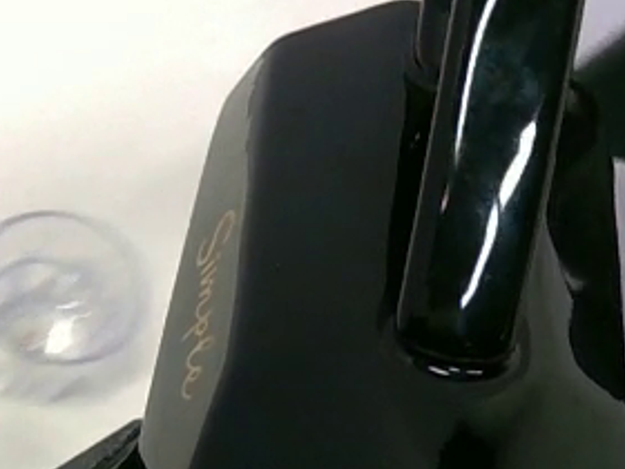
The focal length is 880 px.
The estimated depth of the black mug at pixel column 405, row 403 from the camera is 10.4 cm.
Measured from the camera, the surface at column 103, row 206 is 58.9 cm away.
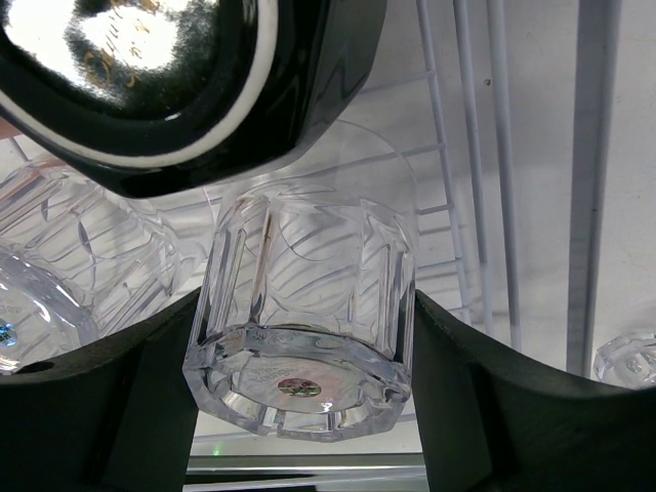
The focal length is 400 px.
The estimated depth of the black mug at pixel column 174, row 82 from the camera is 5.7 cm.
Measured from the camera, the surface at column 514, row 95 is 17.6 cm away.
